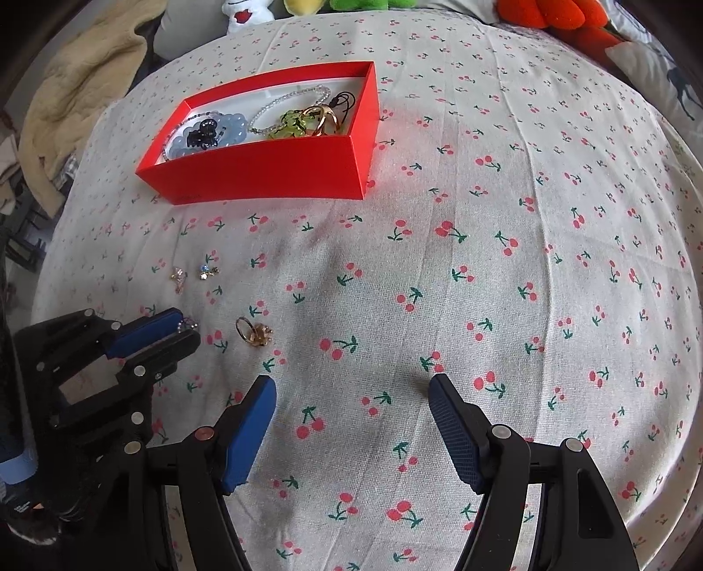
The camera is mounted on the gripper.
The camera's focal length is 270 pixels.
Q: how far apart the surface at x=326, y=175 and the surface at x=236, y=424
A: 0.136 metres.
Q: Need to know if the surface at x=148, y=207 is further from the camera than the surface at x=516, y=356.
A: Yes.
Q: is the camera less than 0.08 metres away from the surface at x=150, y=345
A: No.
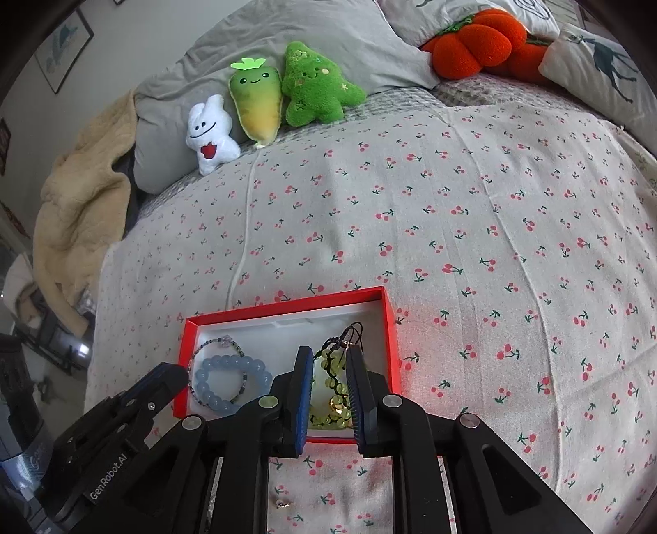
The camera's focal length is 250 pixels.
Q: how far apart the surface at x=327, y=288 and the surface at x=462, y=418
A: 0.174 metres.
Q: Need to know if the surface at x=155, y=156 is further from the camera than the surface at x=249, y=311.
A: Yes.
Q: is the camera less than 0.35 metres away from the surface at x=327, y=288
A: Yes.
